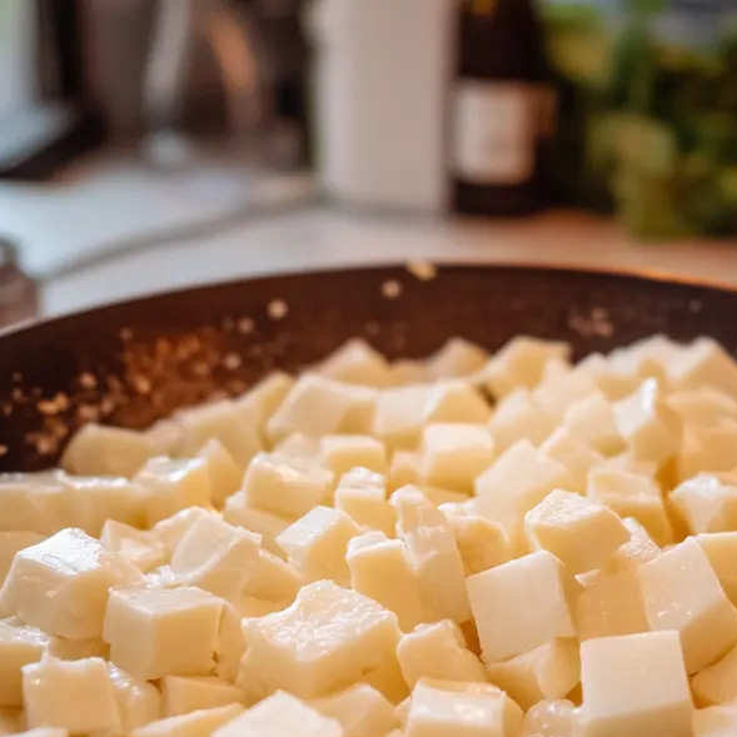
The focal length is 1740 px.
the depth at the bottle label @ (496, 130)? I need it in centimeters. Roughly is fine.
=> 134
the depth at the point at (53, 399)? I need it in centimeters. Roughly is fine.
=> 86
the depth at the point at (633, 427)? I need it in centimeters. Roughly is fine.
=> 85
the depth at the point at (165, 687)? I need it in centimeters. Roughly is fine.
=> 70
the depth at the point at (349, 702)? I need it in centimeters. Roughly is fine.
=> 68
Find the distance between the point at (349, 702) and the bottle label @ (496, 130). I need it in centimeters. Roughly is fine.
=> 75
